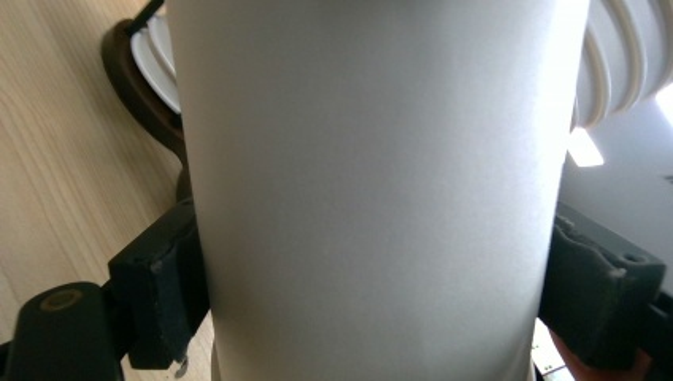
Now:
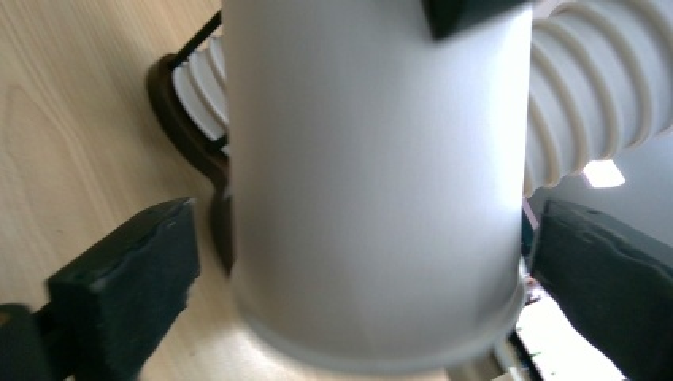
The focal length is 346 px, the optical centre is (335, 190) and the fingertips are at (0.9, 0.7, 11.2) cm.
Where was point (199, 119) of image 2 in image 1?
[161, 89]
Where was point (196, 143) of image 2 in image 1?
[159, 116]
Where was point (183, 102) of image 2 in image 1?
[143, 70]
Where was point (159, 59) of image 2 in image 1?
[115, 24]
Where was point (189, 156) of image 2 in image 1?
[152, 130]
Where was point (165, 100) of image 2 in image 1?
[123, 69]
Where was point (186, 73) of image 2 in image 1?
[146, 40]
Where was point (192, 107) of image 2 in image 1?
[153, 76]
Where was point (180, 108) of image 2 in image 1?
[139, 78]
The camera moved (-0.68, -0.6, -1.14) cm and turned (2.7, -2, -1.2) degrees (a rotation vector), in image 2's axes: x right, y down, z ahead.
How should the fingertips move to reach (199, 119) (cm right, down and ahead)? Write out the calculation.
Same point in image 1: (161, 89)
Lens distortion: small
Corrected for the turn = (161, 89) rotated by (-2.7, 2, 1.2) degrees = (180, 105)
Disparity in x = 180 - 199 = -19 px
Pixels from centre = 180 - 335 = -155 px
Depth = (focal length × move right - pixels from centre × move ahead) / disparity = (346 × (-0.68) - (-155) × (-1.14)) / (-19) = (-235.28 - 176.7) / (-19) = -411.98 / (-19) = 21.7 cm
Right of the camera = (x - centre x) × depth / focal length = (199 - 335) × 21.7 / 346 = -8.5 cm
Down from the camera = (y - centre y) × depth / focal length = (119 - 190) × 21.7 / 346 = -4.5 cm
From the fingertips = (right, down, depth) - fingertips = (-8.5, -4.5, 21.7) - (0.9, 0.7, 11.2) = (-9.4, -5.2, 10.5) cm
Would the fingertips close on that exact spot? no
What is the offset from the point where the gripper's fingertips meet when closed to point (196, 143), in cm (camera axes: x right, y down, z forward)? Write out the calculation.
Same point in image 1: (159, 116)
Lens distortion: small
Corrected for the turn = (159, 116) rotated by (-2.7, 2, 1.2) degrees = (177, 131)
Disparity in x = 177 - 196 = -19 px
Pixels from centre = 177 - 335 = -158 px
Depth = (focal length × move right - pixels from centre × move ahead) / disparity = (346 × (-0.68) - (-158) × (-1.14)) / (-19) = (-235.28 - 180.12) / (-19) = -415.4 / (-19) = 21.9 cm
Right of the camera = (x - centre x) × depth / focal length = (196 - 335) × 21.9 / 346 = -8.8 cm
Down from the camera = (y - centre y) × depth / focal length = (143 - 190) × 21.9 / 346 = -3.0 cm
From the fingertips = (right, down, depth) - fingertips = (-8.8, -3.0, 21.9) - (0.9, 0.7, 11.2) = (-9.7, -3.7, 10.7) cm
Would the fingertips close on that exact spot? no
